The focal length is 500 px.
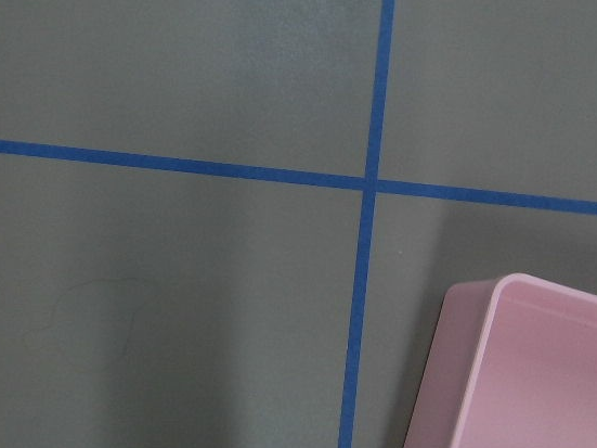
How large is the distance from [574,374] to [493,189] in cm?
15.3

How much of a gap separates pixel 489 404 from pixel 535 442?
4.5cm

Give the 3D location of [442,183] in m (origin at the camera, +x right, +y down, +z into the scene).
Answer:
(0.111, -0.031, 0.390)

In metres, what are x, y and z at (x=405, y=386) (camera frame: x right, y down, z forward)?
(0.081, 0.123, 0.380)

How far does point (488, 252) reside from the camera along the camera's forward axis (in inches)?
15.30

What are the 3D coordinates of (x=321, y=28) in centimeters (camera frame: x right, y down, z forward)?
(1.8, -15.2, 39.5)

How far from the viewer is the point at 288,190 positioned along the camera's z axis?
385 millimetres

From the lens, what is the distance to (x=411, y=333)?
382 mm

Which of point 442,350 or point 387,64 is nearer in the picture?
point 442,350

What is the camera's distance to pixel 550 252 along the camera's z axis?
1.281 feet

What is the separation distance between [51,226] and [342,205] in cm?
22.3

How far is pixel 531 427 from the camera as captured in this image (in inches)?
14.89

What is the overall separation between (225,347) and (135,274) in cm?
8.8

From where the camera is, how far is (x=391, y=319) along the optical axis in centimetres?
38.2

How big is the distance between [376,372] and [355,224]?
0.373ft

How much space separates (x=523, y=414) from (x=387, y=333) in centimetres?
11.8

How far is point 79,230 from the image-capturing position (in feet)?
1.237

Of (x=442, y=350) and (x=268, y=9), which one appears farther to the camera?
(x=268, y=9)

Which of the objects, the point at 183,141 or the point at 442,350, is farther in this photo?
the point at 183,141

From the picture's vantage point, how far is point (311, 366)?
37.8 cm

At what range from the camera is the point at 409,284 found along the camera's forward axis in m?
0.385
